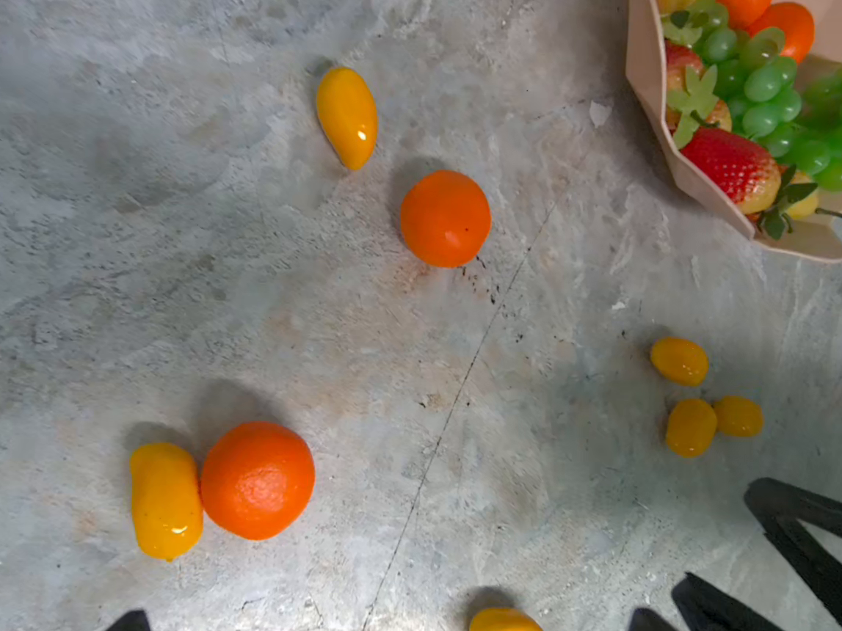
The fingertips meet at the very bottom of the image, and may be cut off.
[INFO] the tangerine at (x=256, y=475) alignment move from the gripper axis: left: 5 cm and down: 3 cm
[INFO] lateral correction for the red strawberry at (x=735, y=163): right: 19 cm
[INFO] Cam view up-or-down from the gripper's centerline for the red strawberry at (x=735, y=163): up
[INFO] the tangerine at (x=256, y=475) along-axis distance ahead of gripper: 8 cm
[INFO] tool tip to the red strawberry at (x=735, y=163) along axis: 22 cm
